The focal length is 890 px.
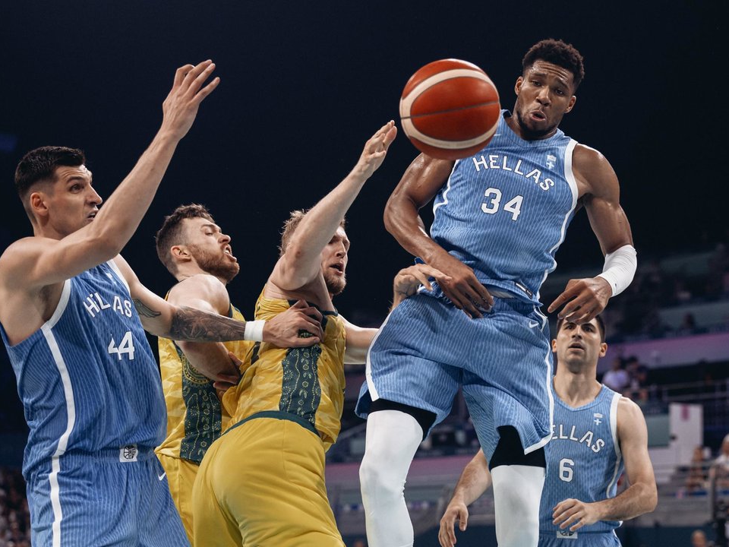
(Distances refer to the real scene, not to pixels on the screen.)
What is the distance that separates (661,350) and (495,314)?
1845 cm

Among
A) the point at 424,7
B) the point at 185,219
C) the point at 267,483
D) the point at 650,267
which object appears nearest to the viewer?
the point at 267,483

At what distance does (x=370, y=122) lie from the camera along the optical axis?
19.0 meters

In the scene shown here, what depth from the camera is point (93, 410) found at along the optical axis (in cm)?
360

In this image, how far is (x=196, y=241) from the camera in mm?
5030

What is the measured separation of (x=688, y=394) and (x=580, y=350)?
643 inches

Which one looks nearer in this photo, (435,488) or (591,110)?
(435,488)

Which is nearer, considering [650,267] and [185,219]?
[185,219]

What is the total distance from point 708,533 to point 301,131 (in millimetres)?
11417

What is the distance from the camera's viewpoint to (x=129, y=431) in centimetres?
371

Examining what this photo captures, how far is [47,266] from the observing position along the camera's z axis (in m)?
3.32

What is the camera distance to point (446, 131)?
3.59 meters

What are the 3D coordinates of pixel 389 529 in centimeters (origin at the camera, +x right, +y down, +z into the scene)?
(10, 102, 355)

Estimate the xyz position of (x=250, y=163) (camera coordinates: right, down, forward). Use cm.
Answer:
(-250, -242, 1961)

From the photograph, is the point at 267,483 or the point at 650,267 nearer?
the point at 267,483

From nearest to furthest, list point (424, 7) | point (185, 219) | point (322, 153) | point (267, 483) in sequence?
point (267, 483) → point (185, 219) → point (424, 7) → point (322, 153)

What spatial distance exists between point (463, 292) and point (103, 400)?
155cm

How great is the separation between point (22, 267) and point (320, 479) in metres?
1.50

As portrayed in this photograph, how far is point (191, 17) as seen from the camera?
16.6 meters

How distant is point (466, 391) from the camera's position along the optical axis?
12.9ft

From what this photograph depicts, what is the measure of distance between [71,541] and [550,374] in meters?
2.15

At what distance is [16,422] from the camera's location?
830 inches

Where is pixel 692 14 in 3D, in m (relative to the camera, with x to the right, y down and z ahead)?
(6.72, -5.30, 18.18)
